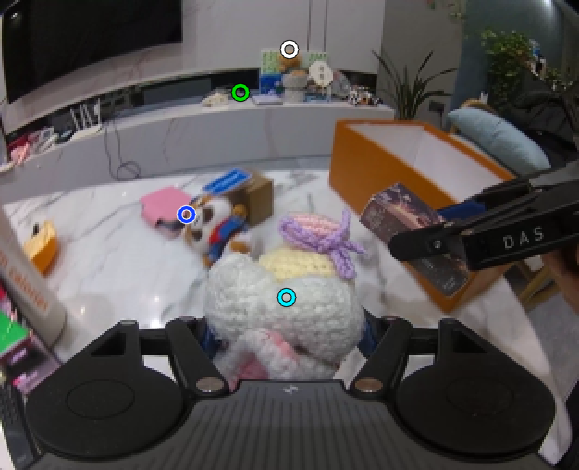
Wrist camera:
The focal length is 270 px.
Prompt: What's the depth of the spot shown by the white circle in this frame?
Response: 126.4 centimeters

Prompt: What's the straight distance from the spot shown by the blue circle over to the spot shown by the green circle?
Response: 137.0 centimeters

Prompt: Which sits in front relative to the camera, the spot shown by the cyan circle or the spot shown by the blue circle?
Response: The spot shown by the cyan circle

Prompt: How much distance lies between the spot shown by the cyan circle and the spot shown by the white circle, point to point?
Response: 161.4 centimeters

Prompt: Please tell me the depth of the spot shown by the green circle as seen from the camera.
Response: 138.5 centimeters

